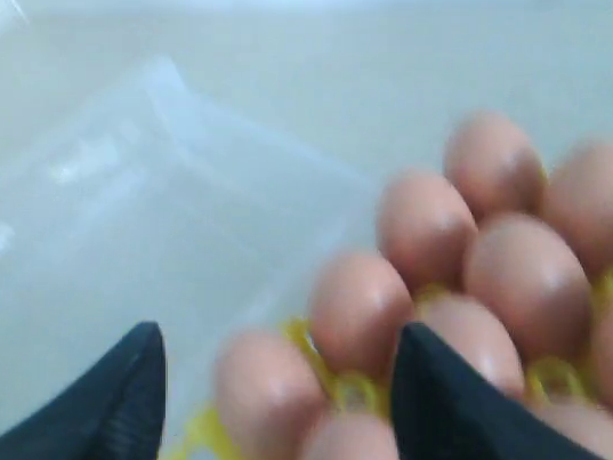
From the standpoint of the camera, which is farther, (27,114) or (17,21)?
(17,21)

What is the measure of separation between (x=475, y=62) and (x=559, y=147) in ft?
0.406

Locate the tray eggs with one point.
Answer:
[361,305]

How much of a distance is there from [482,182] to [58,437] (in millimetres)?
221

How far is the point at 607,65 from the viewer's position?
0.382m

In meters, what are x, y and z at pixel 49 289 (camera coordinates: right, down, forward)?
(-0.184, 0.042, 0.399)

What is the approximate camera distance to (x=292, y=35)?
57.9 centimetres

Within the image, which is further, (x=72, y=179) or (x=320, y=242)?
(x=72, y=179)

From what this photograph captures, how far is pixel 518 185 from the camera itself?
254 millimetres

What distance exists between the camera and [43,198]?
466 millimetres

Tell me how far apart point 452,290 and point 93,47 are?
677mm

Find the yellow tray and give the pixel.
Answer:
[185, 456]

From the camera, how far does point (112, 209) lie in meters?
0.448

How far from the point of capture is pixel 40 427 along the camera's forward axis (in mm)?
77

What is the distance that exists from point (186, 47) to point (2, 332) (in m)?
0.395

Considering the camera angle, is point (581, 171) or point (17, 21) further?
point (17, 21)

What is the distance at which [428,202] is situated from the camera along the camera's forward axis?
242 millimetres

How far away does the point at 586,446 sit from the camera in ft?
0.526

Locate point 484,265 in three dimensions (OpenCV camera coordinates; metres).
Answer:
(0.065, 0.013, 0.209)
